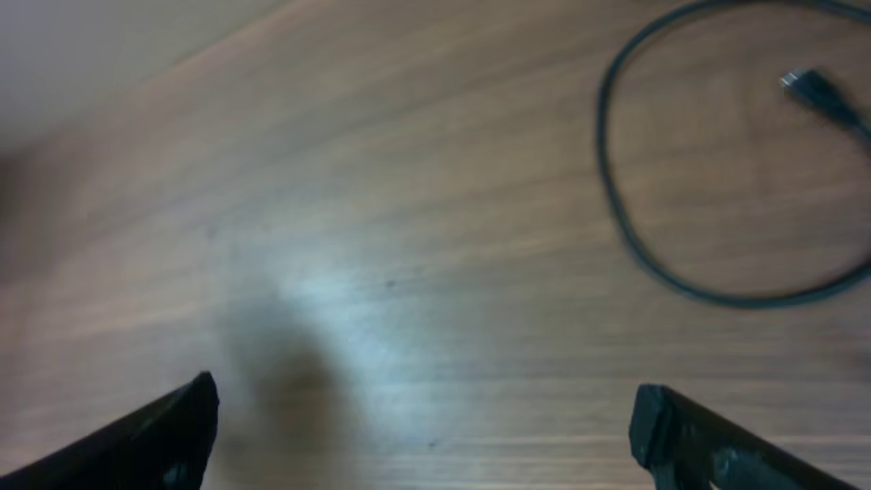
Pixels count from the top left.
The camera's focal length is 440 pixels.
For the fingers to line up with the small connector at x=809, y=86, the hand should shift 221mm to the right.
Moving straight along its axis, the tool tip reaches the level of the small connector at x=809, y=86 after 202mm.
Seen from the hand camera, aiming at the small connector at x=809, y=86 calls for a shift up.
